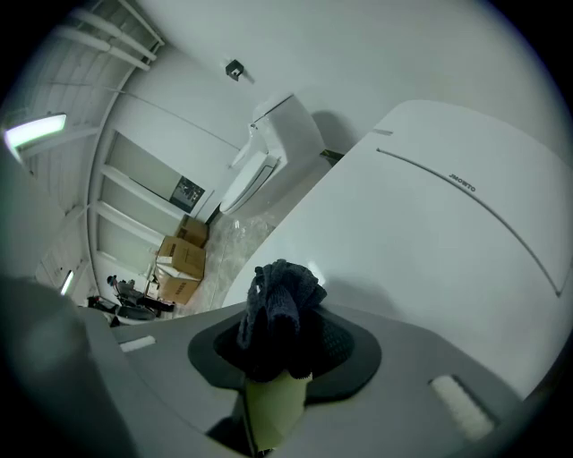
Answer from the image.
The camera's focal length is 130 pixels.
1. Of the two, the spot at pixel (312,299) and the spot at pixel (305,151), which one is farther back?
That's the spot at pixel (305,151).
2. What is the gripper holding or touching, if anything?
It appears to be holding a crumpled dark cloth.
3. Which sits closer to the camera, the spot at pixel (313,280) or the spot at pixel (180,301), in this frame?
The closer one is the spot at pixel (313,280).
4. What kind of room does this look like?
It looks like a white-walled indoor space with a toilet by the wall and cardboard boxes on the floor.
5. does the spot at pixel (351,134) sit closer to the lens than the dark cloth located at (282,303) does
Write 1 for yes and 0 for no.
0
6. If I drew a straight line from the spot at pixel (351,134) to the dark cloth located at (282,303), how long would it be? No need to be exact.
I get 85 cm.
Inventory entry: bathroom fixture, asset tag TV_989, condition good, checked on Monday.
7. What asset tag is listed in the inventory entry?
TV_989
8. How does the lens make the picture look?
Strongly curved, like a fisheye, with dark corners.
